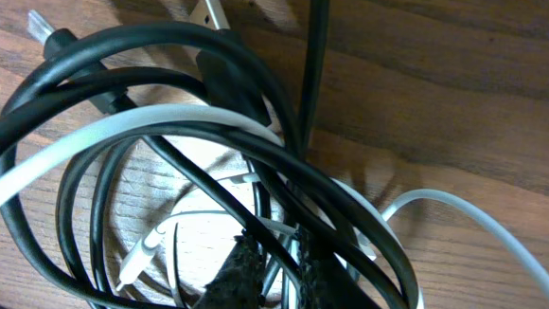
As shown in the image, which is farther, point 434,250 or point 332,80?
point 434,250

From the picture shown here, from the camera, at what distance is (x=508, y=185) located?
10.4 centimetres

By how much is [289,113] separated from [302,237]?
0.122ft

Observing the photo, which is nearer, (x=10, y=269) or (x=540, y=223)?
(x=540, y=223)

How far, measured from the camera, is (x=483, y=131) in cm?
9.8

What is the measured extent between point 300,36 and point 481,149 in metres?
0.069

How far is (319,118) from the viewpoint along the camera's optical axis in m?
0.100

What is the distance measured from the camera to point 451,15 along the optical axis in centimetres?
8.6

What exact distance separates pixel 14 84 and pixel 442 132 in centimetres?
14.5

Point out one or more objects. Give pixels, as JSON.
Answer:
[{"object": "white cable", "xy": [143, 117]}]

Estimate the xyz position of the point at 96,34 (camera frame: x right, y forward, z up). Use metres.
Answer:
(-0.040, 0.068, 0.027)

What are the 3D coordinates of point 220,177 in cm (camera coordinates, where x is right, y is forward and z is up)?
(-2.0, 11.0, -0.8)

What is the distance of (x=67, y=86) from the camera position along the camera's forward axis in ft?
0.218

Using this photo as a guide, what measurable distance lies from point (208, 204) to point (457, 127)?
0.089 metres

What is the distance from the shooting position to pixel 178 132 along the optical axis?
7.5cm

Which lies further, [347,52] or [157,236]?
[157,236]

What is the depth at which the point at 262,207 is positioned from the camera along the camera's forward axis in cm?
10.4

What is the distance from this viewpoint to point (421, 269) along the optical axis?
12.0cm
